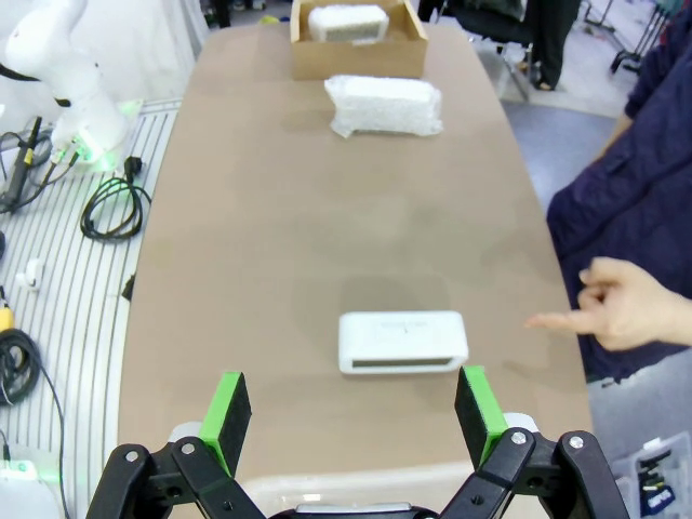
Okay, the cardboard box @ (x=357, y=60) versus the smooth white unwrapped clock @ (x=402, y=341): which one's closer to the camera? smooth white unwrapped clock
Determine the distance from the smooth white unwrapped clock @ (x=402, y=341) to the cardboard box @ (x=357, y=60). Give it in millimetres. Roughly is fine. 514
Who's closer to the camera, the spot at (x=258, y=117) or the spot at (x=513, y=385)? spot at (x=513, y=385)
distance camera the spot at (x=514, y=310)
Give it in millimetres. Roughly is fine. 480
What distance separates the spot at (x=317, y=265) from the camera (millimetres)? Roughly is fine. 505
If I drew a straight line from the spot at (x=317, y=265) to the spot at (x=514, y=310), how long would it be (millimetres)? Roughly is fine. 264
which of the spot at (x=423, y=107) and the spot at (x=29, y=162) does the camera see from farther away spot at (x=29, y=162)
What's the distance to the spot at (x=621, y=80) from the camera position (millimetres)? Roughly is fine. 2365
